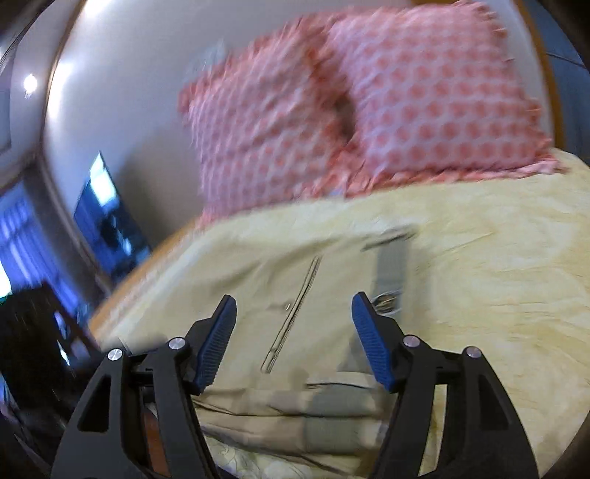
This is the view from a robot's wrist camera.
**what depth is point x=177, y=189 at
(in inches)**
32.9 inches

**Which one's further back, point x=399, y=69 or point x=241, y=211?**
Point x=241, y=211

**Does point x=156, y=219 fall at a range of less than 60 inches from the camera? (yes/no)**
Yes

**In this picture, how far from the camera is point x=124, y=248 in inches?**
34.6 inches

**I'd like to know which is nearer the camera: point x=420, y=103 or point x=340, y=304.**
Point x=340, y=304

